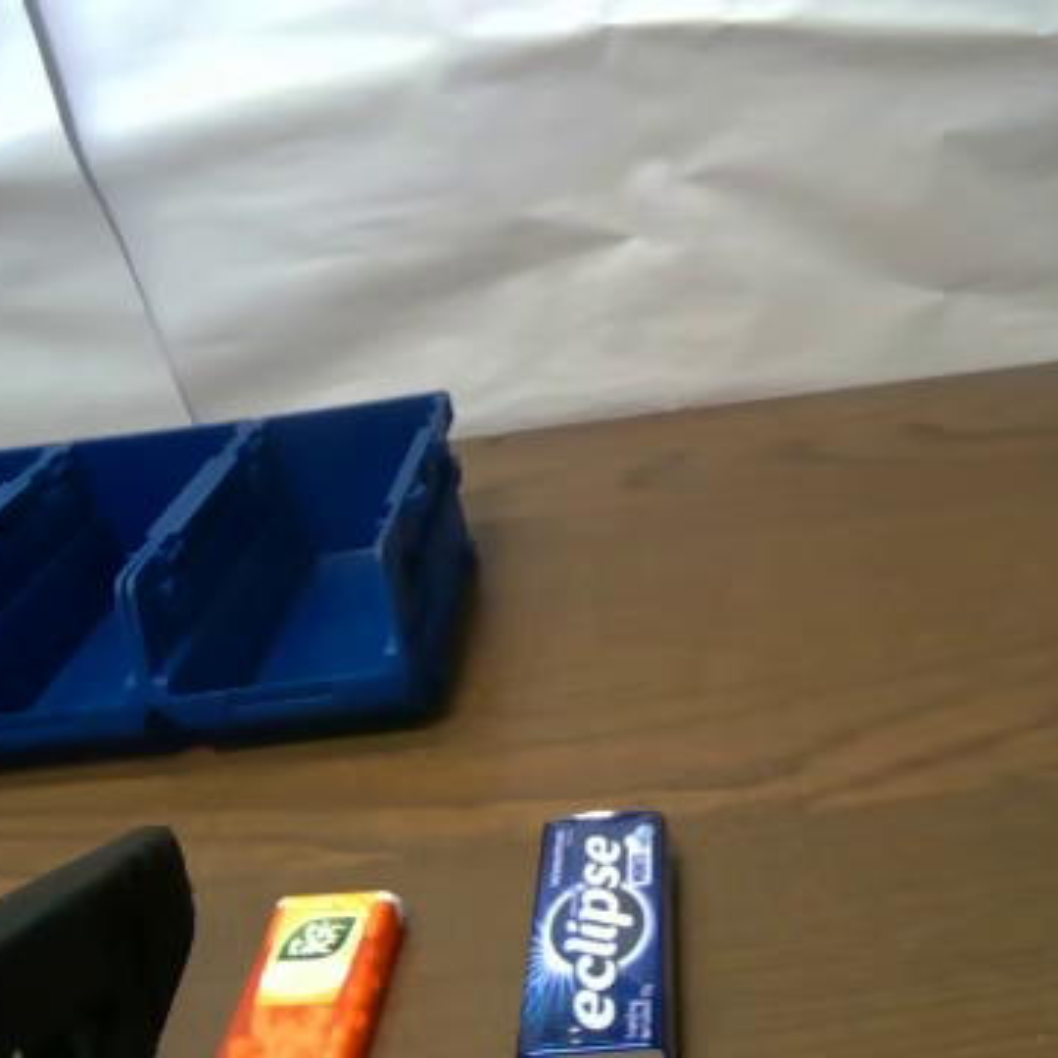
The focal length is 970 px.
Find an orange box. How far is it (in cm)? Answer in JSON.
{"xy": [304, 1015], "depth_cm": 26.3}
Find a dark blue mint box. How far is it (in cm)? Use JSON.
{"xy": [598, 974], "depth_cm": 25.6}
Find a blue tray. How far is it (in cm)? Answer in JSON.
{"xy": [89, 592], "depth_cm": 47.3}
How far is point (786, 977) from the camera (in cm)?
27.3
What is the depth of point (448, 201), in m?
0.551
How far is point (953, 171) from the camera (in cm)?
55.6
